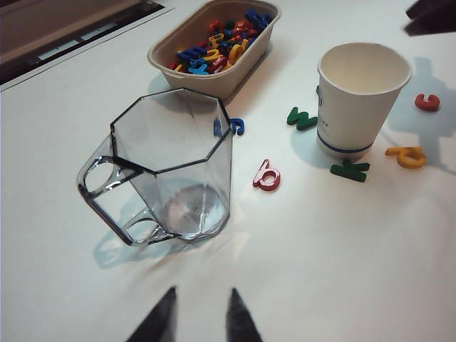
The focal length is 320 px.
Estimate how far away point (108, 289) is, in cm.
25.0
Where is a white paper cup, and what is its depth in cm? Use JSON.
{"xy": [363, 75], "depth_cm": 29.9}
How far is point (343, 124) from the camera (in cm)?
27.7
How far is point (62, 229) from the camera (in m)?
0.29
